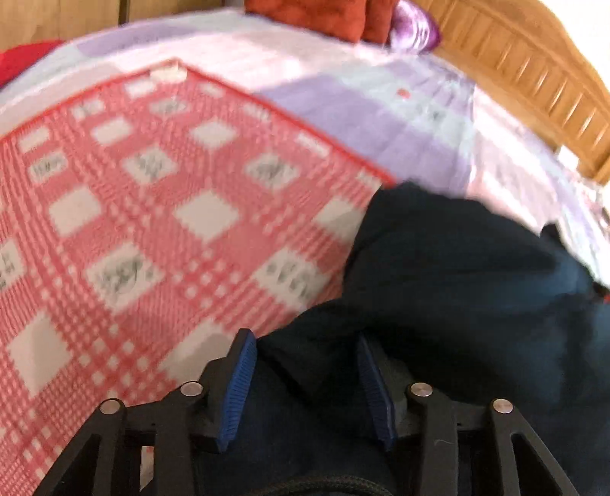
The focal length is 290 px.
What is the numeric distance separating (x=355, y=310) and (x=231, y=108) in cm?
27.1

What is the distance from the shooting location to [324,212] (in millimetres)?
221

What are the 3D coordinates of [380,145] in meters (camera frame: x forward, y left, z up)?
(0.317, -0.093, 0.137)

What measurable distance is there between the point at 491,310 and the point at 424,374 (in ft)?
0.12

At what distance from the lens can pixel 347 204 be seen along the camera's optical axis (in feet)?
0.77

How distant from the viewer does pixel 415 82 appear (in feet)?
2.00

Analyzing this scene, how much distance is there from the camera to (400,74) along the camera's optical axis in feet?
2.02

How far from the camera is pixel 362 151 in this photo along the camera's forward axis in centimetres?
29.5

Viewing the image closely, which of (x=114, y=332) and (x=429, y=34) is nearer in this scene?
(x=114, y=332)

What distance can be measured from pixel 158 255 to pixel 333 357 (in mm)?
121

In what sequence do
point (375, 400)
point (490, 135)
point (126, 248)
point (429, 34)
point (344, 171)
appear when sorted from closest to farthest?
1. point (375, 400)
2. point (126, 248)
3. point (344, 171)
4. point (490, 135)
5. point (429, 34)

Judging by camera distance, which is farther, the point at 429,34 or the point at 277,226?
the point at 429,34

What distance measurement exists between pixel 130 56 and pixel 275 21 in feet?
1.94

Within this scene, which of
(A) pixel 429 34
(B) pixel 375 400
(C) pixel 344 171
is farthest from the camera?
(A) pixel 429 34

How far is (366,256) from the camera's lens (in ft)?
0.46

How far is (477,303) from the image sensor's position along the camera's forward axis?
0.10 m

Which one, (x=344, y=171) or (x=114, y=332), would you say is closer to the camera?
(x=114, y=332)

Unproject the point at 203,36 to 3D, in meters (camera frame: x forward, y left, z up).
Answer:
(0.450, 0.217, 0.482)

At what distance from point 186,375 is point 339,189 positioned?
0.19m

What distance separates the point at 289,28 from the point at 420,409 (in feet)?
3.15

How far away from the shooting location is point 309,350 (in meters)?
0.11

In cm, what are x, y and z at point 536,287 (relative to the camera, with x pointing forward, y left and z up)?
(9.8, -10.6, -1.3)

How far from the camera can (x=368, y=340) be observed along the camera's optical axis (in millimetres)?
97
